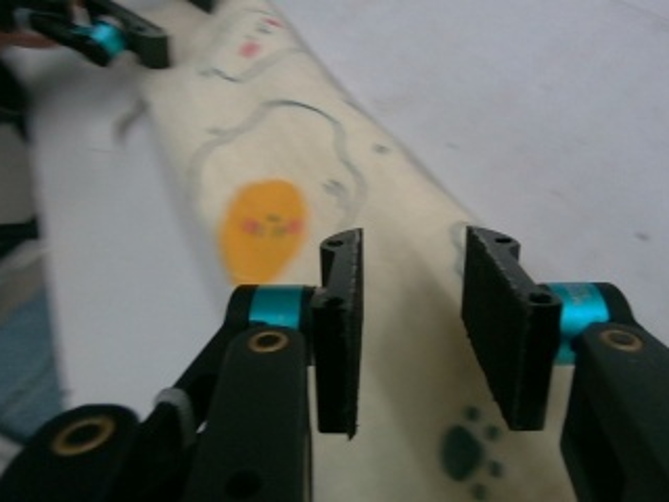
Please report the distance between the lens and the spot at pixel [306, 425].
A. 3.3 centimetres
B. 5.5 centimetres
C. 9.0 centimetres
B.

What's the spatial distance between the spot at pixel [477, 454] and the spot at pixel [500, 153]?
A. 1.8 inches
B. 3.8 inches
B.

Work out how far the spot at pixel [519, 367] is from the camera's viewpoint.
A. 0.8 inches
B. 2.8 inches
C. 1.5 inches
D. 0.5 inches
B.

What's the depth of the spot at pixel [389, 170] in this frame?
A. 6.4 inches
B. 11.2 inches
A.

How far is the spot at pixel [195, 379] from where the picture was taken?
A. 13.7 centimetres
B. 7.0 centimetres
B.

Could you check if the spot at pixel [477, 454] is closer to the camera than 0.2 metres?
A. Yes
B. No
A.

